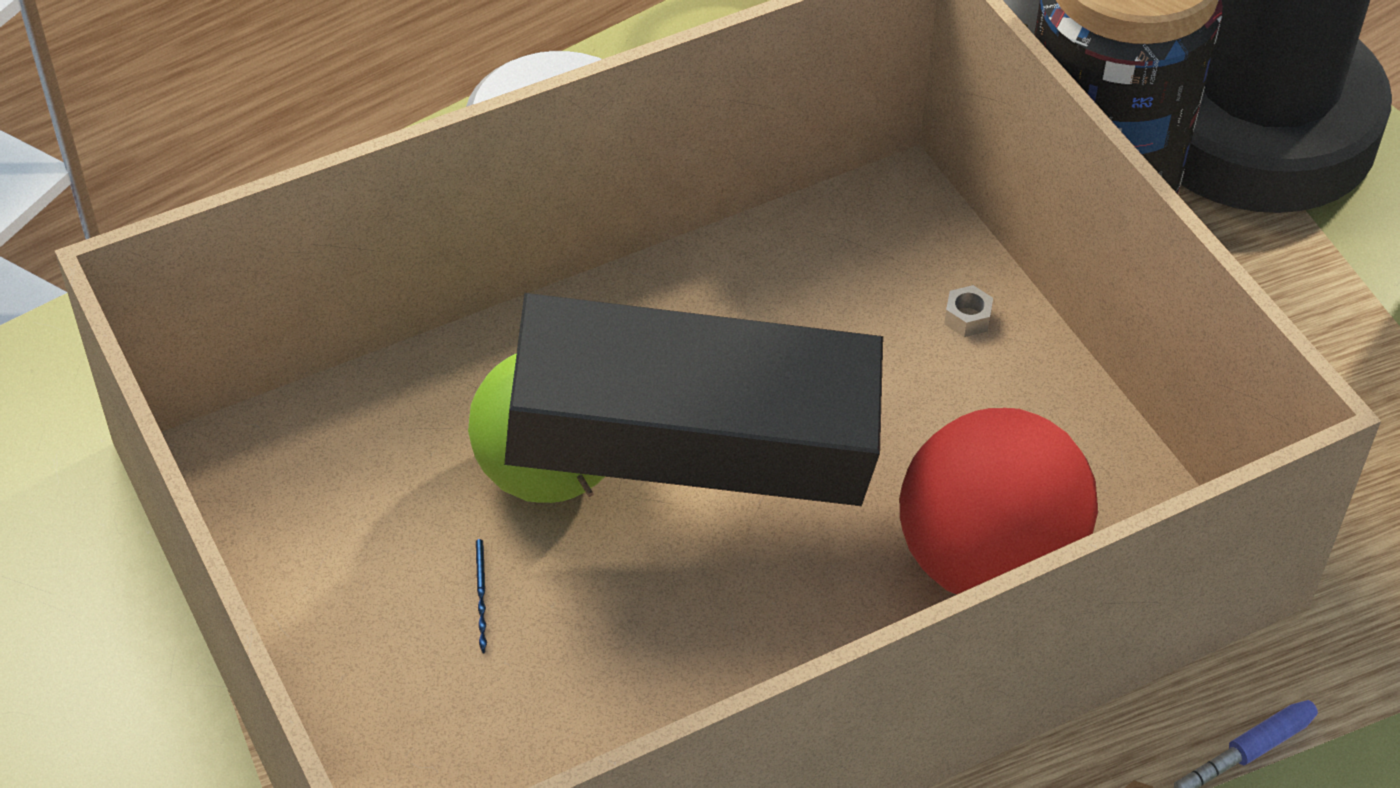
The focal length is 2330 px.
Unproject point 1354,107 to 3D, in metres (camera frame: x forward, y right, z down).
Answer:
(1.070, 0.300, -0.131)

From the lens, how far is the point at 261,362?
984 mm

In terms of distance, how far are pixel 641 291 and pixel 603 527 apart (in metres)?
0.13

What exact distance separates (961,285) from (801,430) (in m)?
0.20

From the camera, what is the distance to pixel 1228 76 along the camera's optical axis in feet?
3.46

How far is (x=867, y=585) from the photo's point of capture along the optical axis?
93.9cm

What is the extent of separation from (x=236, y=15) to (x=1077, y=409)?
5.005 ft

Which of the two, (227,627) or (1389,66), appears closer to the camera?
(227,627)

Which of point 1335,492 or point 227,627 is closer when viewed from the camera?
point 227,627

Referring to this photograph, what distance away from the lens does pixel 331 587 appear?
0.94 meters

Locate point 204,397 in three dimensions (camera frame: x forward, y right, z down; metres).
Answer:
(0.982, -0.209, 0.001)

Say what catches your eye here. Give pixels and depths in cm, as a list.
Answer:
- plug (1253, 743): 88.7 cm

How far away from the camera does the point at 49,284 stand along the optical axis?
208.9 centimetres

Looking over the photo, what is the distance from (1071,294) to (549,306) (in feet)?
0.83

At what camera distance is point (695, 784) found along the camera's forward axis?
2.588 ft

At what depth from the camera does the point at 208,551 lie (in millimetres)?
804

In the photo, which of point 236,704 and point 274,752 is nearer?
point 274,752

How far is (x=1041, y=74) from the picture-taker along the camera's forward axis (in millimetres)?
967
